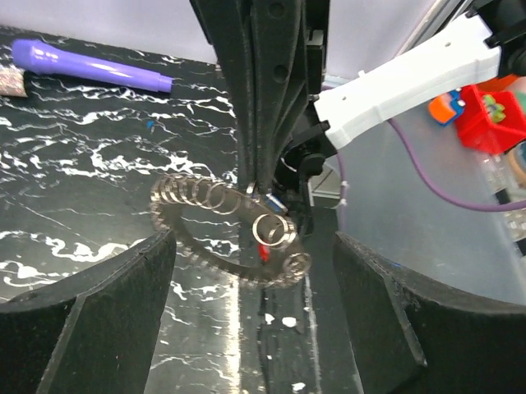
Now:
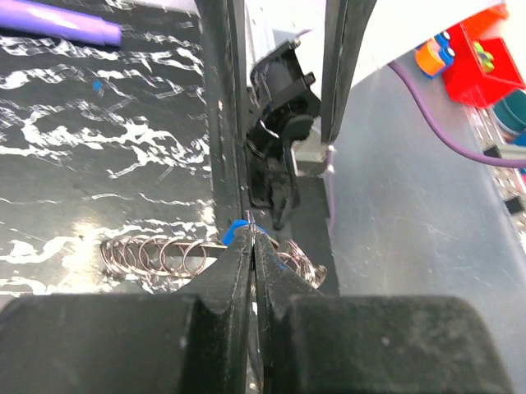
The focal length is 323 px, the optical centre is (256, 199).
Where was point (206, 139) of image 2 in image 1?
[235, 170]
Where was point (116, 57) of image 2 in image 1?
[166, 101]
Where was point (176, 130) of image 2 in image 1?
[210, 163]
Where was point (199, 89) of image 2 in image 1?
[232, 129]
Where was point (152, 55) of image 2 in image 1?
[195, 101]
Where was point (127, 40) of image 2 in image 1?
[176, 87]
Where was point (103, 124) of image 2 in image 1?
[152, 154]
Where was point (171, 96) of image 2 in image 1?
[207, 134]
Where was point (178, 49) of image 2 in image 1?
[217, 97]
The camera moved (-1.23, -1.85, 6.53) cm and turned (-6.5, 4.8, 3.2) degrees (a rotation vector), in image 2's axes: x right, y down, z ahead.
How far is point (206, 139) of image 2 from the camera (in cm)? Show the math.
Match in image 1: (235, 170)
Lens distortion: small
Without the rotation = (235, 170) rotated by (6.5, -4.8, -3.2) degrees = (204, 134)
Shift in y = 134 - 139 = -5 px, too small to triangulate
Depth by eye ~ 44.2 cm
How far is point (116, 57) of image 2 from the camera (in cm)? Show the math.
Match in image 1: (166, 101)
Lens distortion: small
Without the rotation = (166, 101) rotated by (6.5, -4.8, -3.2) degrees = (125, 62)
Shift in x = 125 - 116 = 9 px, too small to triangulate
Depth by eye ~ 44.9 cm
